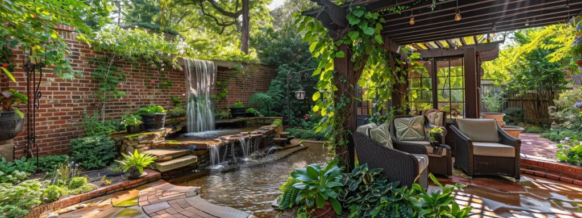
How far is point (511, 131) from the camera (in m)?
4.828
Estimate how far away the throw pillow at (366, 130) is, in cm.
305.9
